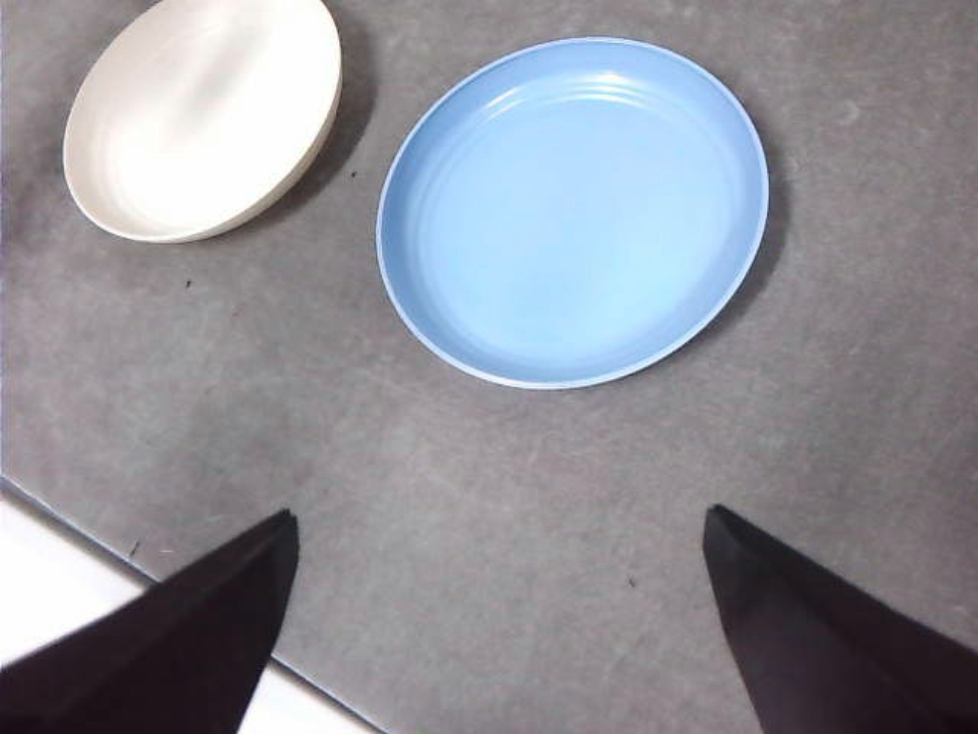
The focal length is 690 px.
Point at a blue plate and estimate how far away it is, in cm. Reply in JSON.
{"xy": [575, 205], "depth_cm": 37.1}
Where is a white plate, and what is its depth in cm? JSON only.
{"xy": [199, 115], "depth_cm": 46.1}
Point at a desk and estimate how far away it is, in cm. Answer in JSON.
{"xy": [505, 457], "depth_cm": 34.3}
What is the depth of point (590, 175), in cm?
37.4
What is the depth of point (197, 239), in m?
0.413
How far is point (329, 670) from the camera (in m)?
0.331
